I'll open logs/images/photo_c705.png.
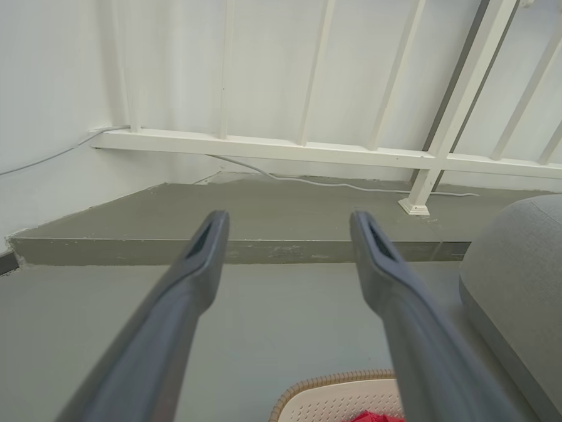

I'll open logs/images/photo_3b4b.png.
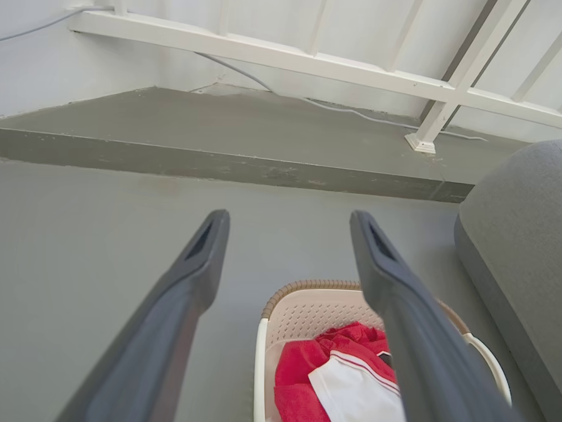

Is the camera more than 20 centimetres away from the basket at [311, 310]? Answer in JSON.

{"value": true}

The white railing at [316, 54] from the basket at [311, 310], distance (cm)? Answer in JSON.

{"value_cm": 51.6}

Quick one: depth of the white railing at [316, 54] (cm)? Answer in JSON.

{"value_cm": 63.4}

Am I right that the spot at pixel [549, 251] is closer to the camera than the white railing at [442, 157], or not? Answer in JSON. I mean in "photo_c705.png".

{"value": true}

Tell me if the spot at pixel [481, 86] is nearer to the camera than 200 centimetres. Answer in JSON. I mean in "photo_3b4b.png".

{"value": true}

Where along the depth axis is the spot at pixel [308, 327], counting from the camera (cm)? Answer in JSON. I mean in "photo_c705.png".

{"value_cm": 61.6}

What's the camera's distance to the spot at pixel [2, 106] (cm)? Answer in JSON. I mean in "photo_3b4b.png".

{"value_cm": 52.3}

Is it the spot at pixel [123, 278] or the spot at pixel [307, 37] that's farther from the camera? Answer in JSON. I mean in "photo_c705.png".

{"value": "spot at pixel [307, 37]"}

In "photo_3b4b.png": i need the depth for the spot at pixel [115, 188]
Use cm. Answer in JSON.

{"value_cm": 59.5}

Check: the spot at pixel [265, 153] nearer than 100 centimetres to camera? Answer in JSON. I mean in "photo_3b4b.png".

{"value": true}

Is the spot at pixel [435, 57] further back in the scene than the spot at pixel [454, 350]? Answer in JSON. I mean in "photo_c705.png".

{"value": true}

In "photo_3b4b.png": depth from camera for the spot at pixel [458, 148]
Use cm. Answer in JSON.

{"value_cm": 91.0}

